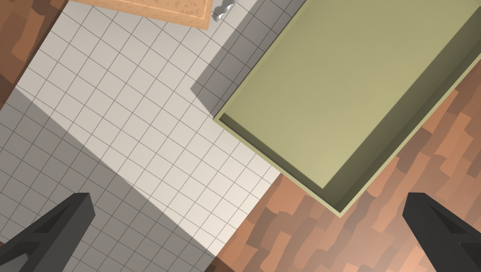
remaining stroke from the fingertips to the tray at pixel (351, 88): 23.1 centimetres
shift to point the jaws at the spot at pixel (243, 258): left: 0.2 centimetres, then down: 21.9 centimetres
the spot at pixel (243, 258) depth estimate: 36.0 centimetres
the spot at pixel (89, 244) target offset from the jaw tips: left: 16.4 centimetres, then down: 19.4 centimetres, then forward: 17.0 centimetres
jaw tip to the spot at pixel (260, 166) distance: 23.7 centimetres
